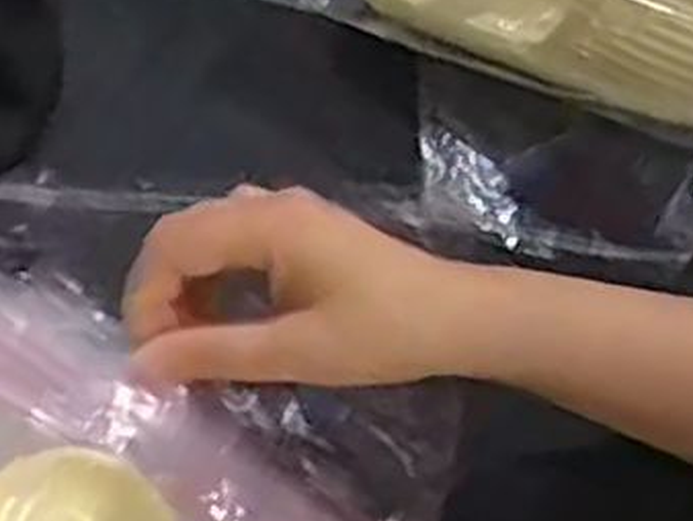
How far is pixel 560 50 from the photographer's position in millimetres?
524

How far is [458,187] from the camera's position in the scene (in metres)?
0.573

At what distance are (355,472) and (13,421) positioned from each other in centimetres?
13.5

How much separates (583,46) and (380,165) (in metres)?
0.114

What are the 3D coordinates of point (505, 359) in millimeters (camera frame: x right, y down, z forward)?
(54, 34, 428)

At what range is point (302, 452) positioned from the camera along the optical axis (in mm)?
479

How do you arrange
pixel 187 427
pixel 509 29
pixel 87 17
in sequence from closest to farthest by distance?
pixel 187 427, pixel 509 29, pixel 87 17

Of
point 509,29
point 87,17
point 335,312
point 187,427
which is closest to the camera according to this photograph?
point 335,312

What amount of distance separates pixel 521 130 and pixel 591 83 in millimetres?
43

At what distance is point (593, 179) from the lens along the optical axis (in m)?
0.555

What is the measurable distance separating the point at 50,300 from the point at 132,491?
97 millimetres

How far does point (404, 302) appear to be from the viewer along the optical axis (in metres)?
0.418

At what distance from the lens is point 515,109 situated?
0.551 m

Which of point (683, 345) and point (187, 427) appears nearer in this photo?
point (683, 345)

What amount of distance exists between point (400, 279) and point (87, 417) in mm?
150

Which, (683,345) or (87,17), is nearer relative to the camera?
(683,345)

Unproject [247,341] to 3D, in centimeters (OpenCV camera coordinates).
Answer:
(-3.3, 2.7, 42.1)

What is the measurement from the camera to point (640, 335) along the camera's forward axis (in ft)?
1.416

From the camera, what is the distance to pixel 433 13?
0.575 meters

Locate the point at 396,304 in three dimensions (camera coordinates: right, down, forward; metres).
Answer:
(0.017, 0.015, 0.418)

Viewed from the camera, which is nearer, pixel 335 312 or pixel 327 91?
pixel 335 312

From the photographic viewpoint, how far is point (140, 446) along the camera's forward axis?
491 mm

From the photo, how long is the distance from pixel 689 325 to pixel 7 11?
1.160 ft
